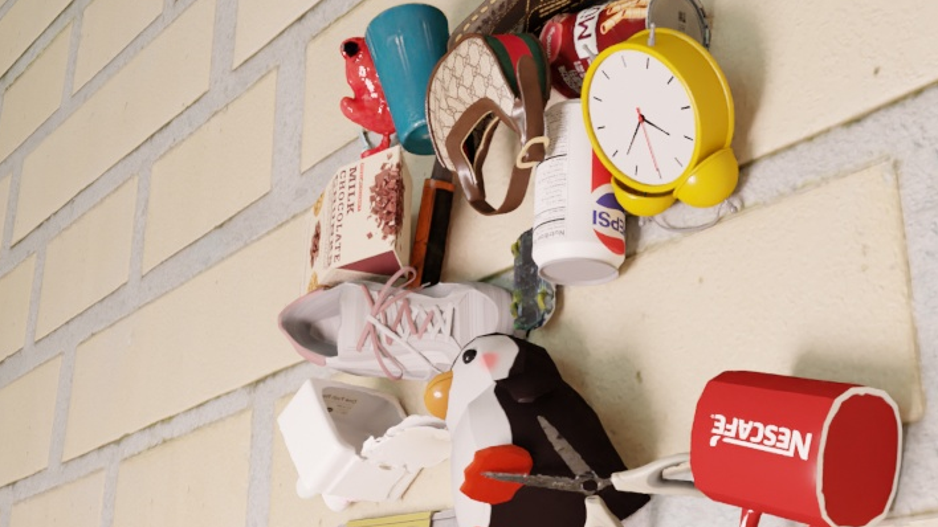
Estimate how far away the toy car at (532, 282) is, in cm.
98.9
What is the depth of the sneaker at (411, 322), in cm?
103.6
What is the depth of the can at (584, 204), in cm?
93.9
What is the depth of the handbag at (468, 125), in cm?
97.2
